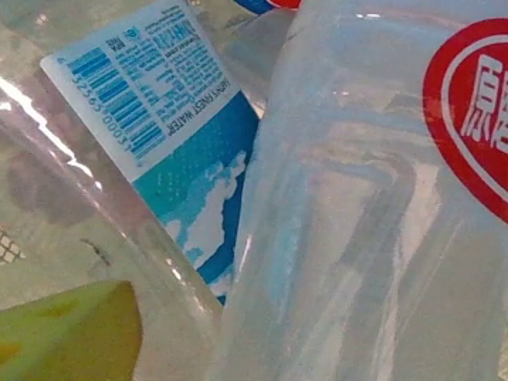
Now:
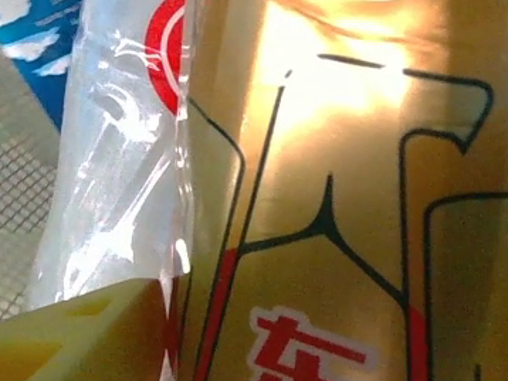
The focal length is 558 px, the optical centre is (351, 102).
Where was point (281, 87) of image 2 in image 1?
out of view
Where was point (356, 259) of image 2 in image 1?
out of view
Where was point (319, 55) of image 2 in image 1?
out of view
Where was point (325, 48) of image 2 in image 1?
out of view
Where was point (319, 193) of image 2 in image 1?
out of view
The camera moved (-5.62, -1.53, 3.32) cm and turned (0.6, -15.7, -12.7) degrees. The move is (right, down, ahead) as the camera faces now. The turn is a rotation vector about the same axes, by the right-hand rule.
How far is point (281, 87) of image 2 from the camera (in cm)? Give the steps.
Same point in image 1: out of view, so can't triangulate
Depth ≈ 6.8 cm
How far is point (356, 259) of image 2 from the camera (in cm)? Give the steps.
Same point in image 1: out of view, so can't triangulate
Depth ≈ 6.8 cm
